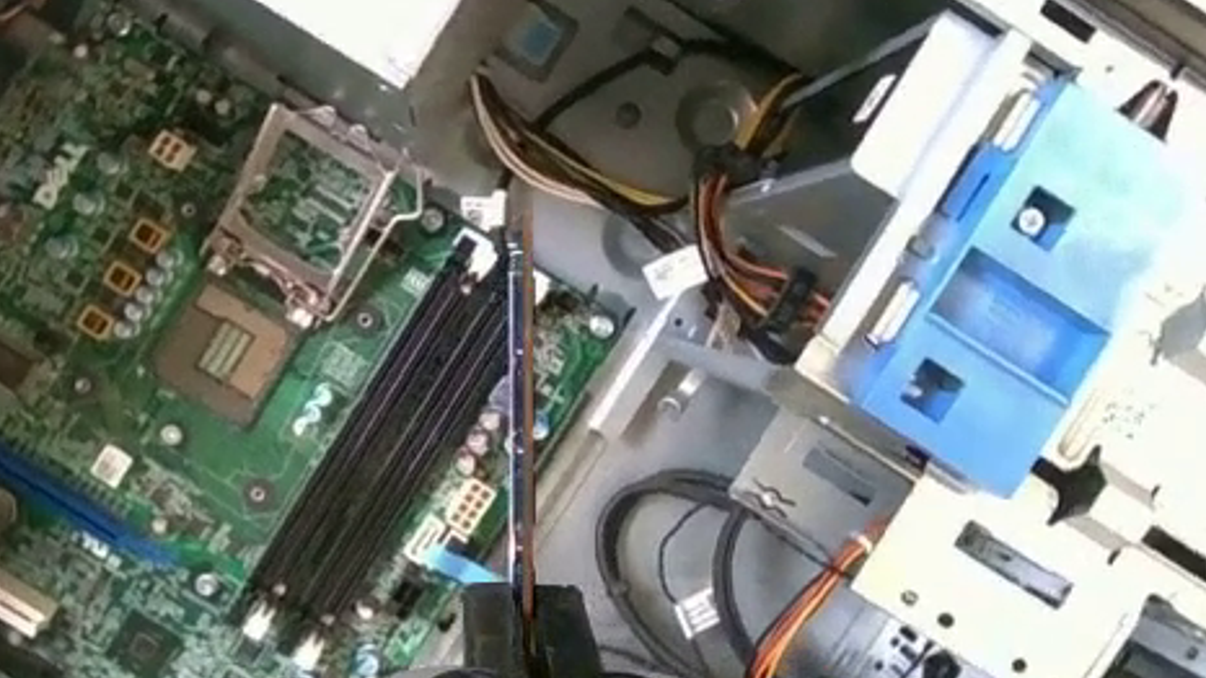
### length the blue bracket at x=1046, y=236 please
Give it in centimeters. Answer in a sentence.
Taking its longest dimension, the blue bracket at x=1046, y=236 measures about 8.1cm.

### How wide is the blue bracket at x=1046, y=236 where the fingers would close on it in centimeters? Tell me briefly.
Edge to edge, the blue bracket at x=1046, y=236 spans 4.5cm.

### For this photo, is the blue bracket at x=1046, y=236 or the motherboard at x=148, y=456 closer to the camera? Answer in a sentence.
In the depth comparison of the blue bracket at x=1046, y=236 and the motherboard at x=148, y=456, the closer one is the blue bracket.

